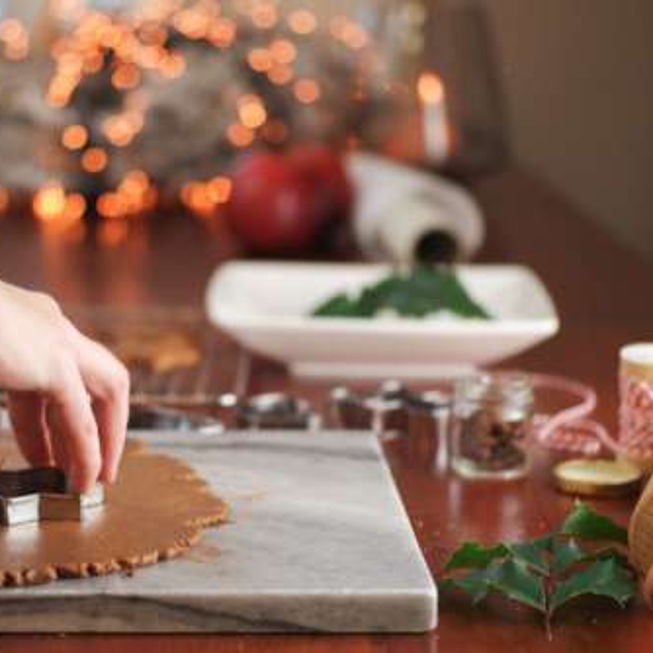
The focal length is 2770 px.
### How far is the glass jar from where the picture was taken?
~4.9 feet

### The holly sprig on table located at (x=548, y=565) to the white ceramic dish located at (x=374, y=341), how far?
~1.3 feet

### what's the real distance the glass jar located at (x=489, y=425) to the metal cookie cutter located at (x=26, y=497)
~0.9 feet

### For the holly sprig on table and point (x=575, y=364), which is farther from the camera?
point (x=575, y=364)

